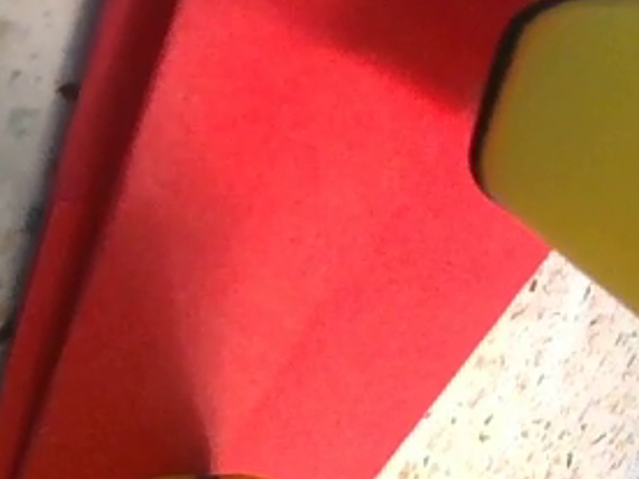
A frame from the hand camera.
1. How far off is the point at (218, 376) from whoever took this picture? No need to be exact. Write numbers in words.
nine centimetres
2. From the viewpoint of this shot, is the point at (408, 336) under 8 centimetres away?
no
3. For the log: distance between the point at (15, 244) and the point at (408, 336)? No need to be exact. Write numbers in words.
six centimetres
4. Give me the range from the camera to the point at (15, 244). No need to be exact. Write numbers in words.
seven centimetres
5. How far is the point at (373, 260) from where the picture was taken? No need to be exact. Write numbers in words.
ten centimetres
